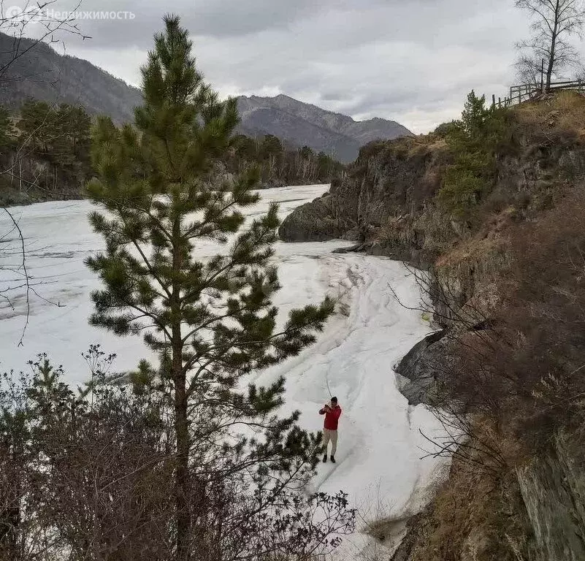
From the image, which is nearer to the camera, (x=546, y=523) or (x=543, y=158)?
(x=546, y=523)

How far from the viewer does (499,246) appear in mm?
14211

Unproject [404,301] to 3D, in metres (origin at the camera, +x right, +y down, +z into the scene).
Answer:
(5.73, 1.07, 20.88)

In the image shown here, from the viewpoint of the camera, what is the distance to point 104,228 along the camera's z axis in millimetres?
6371

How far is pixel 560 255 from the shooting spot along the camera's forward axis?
28.2 ft

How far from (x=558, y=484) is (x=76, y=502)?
17.0ft

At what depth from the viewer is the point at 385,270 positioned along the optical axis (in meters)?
26.2

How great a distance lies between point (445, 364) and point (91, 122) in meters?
8.44

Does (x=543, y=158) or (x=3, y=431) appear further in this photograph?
(x=543, y=158)

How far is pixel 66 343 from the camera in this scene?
15.6 metres

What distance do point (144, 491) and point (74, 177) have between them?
6220cm

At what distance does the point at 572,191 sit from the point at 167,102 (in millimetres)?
14375

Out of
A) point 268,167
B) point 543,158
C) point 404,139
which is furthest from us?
point 268,167

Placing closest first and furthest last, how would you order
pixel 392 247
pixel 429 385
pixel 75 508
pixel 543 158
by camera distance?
pixel 75 508
pixel 429 385
pixel 543 158
pixel 392 247

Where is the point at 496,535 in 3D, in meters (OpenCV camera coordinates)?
(2.68, 3.35, 5.35)

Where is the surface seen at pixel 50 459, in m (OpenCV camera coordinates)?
(-3.48, 2.57, 5.84)

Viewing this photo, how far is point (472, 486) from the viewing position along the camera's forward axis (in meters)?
6.62

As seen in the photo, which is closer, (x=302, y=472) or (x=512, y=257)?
(x=302, y=472)

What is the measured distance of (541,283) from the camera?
8.28 meters

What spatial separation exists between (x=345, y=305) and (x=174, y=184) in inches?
581

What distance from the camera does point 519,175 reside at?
65.2 feet

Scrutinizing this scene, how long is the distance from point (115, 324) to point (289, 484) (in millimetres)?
5145

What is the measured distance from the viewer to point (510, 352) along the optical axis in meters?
6.57
